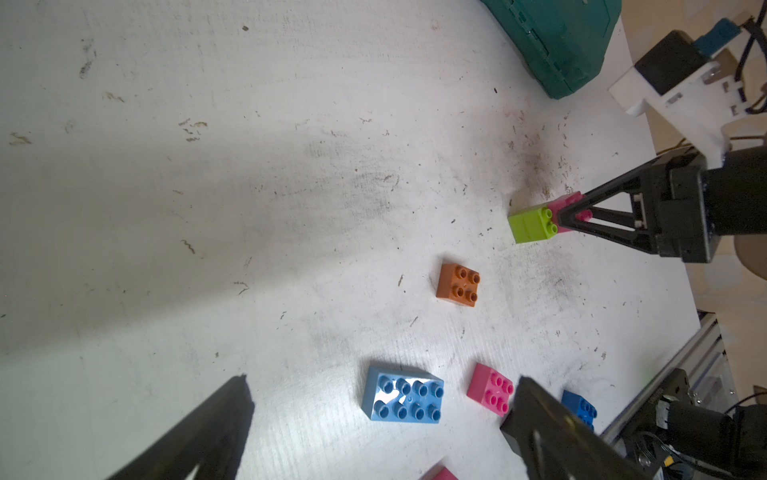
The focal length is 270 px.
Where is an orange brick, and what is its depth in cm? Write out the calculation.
Position in the image: (459, 281)
Opposite edges: (439, 279), (477, 288)
Apparent size = sqrt((477 - 439)^2 + (288 - 279)^2) = 39 px
Physical size: about 3.6 cm
Distance from the camera = focal length * physical size / apparent size = 270 * 3.6 / 39 = 24.9 cm
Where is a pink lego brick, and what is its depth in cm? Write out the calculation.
Position in the image: (491, 389)
Opposite edges: (482, 404), (500, 374)
Apparent size = sqrt((500 - 482)^2 + (404 - 374)^2) = 35 px
Physical size: about 3.1 cm
Distance from the camera = focal length * physical size / apparent size = 270 * 3.1 / 35 = 23.9 cm
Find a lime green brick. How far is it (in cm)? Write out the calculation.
Position in the image: (533, 227)
Opposite edges: (528, 210), (538, 240)
Apparent size = sqrt((538 - 528)^2 + (240 - 210)^2) = 32 px
Physical size: about 3.4 cm
Distance from the camera = focal length * physical size / apparent size = 270 * 3.4 / 32 = 28.7 cm
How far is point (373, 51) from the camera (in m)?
0.26
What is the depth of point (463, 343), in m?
0.27
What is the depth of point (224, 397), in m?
0.08
